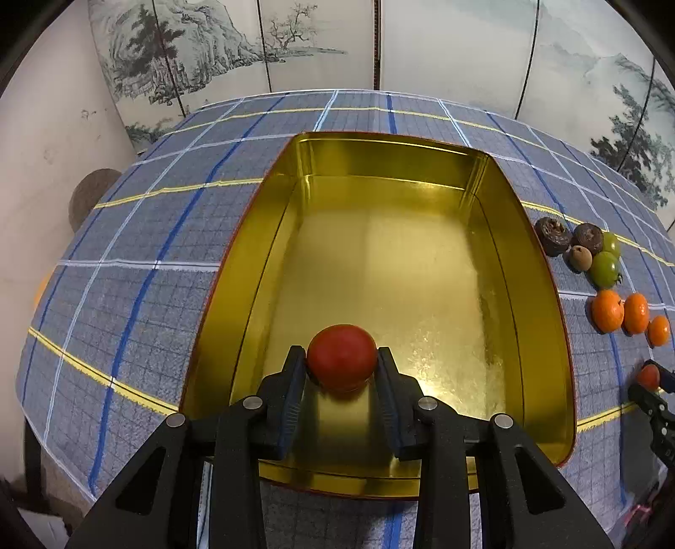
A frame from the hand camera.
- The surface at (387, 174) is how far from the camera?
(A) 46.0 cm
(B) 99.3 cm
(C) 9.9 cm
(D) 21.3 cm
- D
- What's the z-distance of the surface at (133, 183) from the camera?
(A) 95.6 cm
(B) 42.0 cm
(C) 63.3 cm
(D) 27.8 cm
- D
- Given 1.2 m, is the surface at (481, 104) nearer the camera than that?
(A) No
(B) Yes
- B
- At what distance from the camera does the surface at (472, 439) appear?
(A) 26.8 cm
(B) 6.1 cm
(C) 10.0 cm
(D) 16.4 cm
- B
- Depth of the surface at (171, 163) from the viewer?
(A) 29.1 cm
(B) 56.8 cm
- A
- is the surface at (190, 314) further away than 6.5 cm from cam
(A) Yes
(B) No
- A
